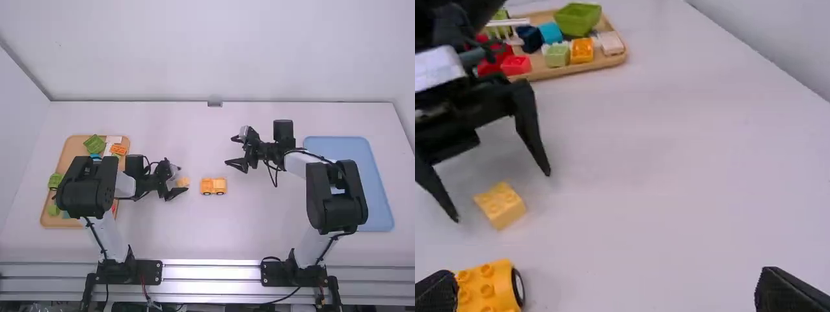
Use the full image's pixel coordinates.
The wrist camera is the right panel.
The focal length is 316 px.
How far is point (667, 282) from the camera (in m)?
0.237
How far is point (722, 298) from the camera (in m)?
0.226
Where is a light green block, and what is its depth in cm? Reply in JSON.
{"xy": [556, 54], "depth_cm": 47.3}
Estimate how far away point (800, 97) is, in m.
0.395
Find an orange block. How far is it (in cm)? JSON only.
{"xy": [582, 51], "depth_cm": 48.0}
